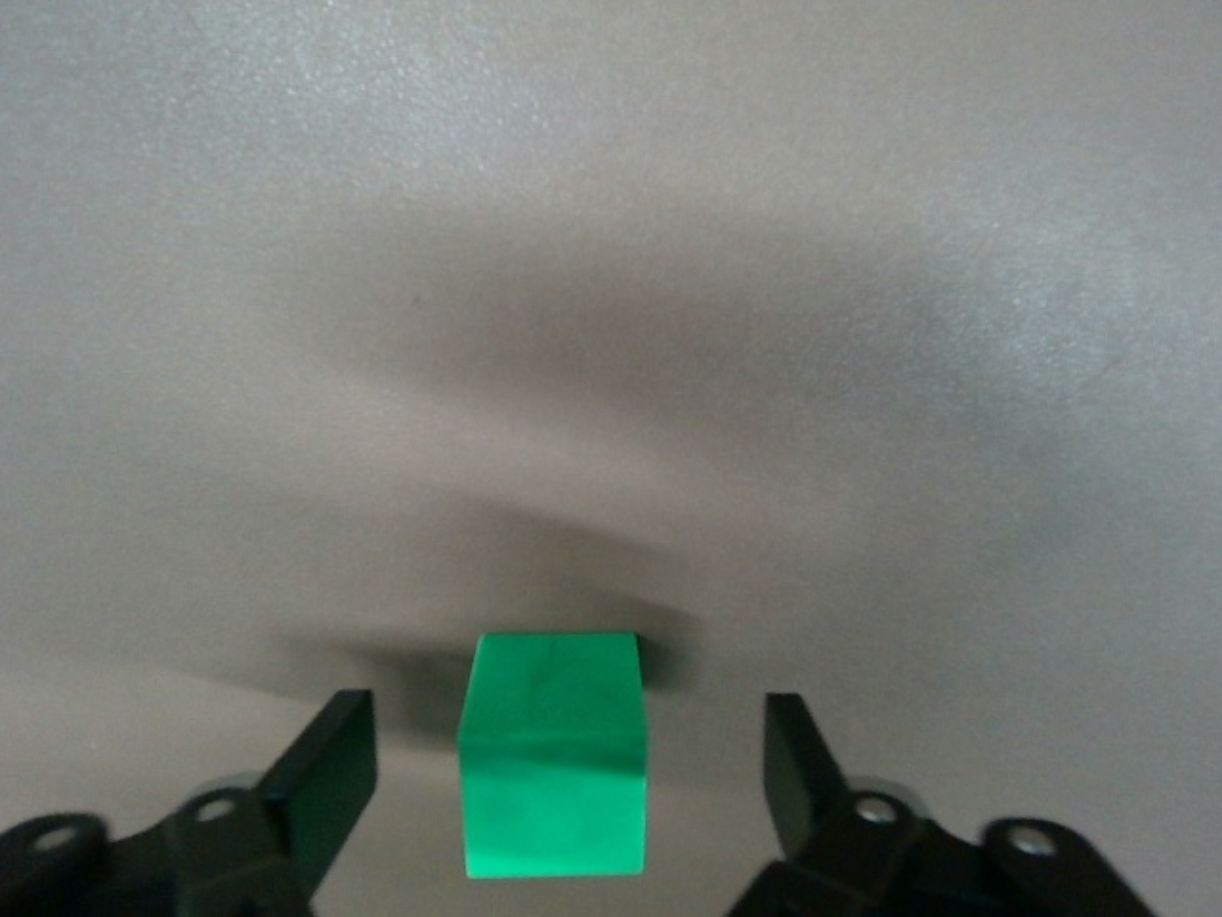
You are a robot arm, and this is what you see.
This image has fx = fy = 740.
Test: the green cube width greater than 2 inches?
1) No
2) Yes
Answer: 1
Let me know the depth of the green cube.
1) 5.2 inches
2) 2.4 inches
3) 1.7 inches
4) 3.6 inches
Answer: 1
